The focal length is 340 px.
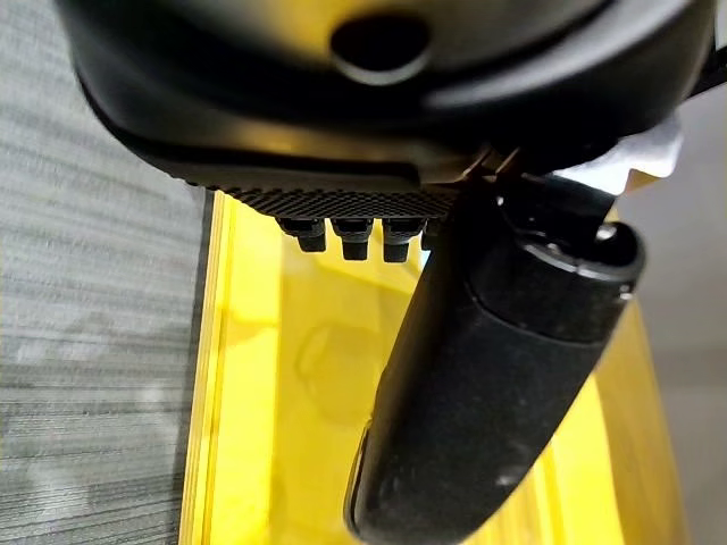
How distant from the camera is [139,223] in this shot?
56.3 centimetres

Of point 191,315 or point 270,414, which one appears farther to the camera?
point 191,315

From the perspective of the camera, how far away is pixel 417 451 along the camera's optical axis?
2.95 inches

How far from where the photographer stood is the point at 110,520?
1.615 feet

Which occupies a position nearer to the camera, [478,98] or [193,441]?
[478,98]

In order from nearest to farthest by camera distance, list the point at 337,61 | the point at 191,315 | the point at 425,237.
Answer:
1. the point at 337,61
2. the point at 425,237
3. the point at 191,315

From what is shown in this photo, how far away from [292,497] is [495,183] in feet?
1.969

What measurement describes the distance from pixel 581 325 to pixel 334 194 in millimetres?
54

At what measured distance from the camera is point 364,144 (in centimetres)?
5.9

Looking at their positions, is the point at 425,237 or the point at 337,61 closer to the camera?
the point at 337,61

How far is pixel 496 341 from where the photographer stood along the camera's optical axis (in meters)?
0.064

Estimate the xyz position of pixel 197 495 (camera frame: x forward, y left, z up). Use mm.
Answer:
(448, 240, -272)

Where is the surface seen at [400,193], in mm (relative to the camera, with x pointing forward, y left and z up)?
(71, -4, 20)

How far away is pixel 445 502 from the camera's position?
7.8 cm

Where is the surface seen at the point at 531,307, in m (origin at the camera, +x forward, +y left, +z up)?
(0.060, -0.027, -0.003)

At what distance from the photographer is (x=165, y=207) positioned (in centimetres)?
59.6

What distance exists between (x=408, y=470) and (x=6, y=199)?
648 mm

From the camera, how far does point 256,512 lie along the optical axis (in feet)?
1.583

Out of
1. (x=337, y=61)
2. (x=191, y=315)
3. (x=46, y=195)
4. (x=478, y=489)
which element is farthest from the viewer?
(x=191, y=315)

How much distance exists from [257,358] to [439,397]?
48.9 cm

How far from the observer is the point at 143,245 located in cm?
56.4

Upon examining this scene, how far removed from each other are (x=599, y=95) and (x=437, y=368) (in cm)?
5.1

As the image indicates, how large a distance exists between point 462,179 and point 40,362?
24.60 inches
